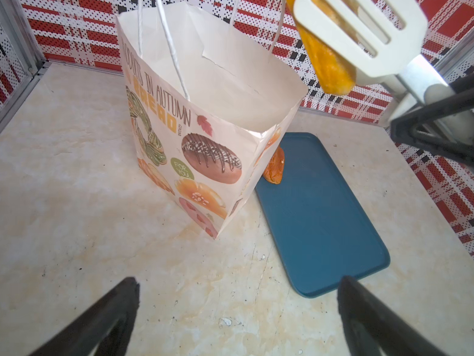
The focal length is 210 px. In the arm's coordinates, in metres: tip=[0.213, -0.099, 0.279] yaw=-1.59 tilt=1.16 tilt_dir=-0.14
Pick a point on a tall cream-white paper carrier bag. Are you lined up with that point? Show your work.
Tall cream-white paper carrier bag: pixel (195, 156)
Spot straight below the gripper: (187, 331)
Error right in the picture ≈ -0.028 m (measured in the arm's xy plane; from this camera angle, the point appears right of the landing spot)
Error up in the picture ≈ 0.140 m
Picture right, in the arm's axes = (cos(yaw), sin(yaw)) = (cos(-1.59), sin(-1.59)) = (-0.019, -1.000)
Picture up, in the arm's axes = (-sin(yaw), cos(yaw)) = (1.000, -0.019)
Move = error right × picture right + error up × picture up = -0.028 × (-0.019, -1.000) + 0.140 × (1.000, -0.019) = (0.141, 0.025) m
Goal = tip + move = (0.213, -0.099) + (0.141, 0.025) = (0.354, -0.074) m
Length of the move = √(0.141² + 0.025²) = 0.143 m
Lined up (within 0.02 m)? 0.143 ≥ 0.02, so no
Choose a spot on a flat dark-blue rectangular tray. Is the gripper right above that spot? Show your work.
Flat dark-blue rectangular tray: pixel (321, 229)
Spot straight below the gripper: (187, 331)
Error right in the picture ≈ 0.268 m
Error up in the picture ≈ 0.173 m
Picture right, in the arm's axes = (cos(yaw), sin(yaw)) = (cos(-1.59), sin(-1.59)) = (-0.019, -1.000)
Picture up, in the arm's axes = (-sin(yaw), cos(yaw)) = (1.000, -0.019)
Move = error right × picture right + error up × picture up = 0.268 × (-0.019, -1.000) + 0.173 × (1.000, -0.019) = (0.168, -0.271) m
Goal = tip + move = (0.213, -0.099) + (0.168, -0.271) = (0.381, -0.370) m
Length of the move = √(0.168² + (-0.271)²) = 0.319 m
Lined up (within 0.02 m)? 0.319 ≥ 0.02, so no
